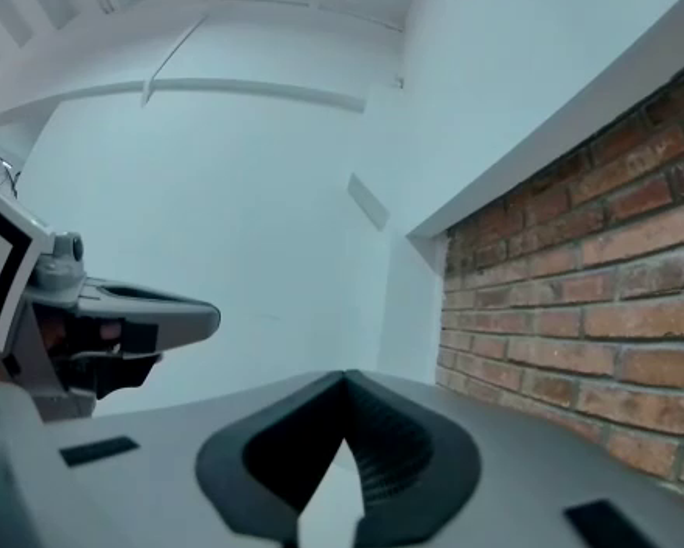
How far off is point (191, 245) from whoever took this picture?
The depth at point (191, 245) is 0.821 metres.
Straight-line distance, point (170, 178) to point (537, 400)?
A straight line from point (170, 178) to point (537, 400) would be 1.384 metres long.
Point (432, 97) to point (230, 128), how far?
The estimated distance from point (230, 128) to point (432, 97) is 0.881 metres.
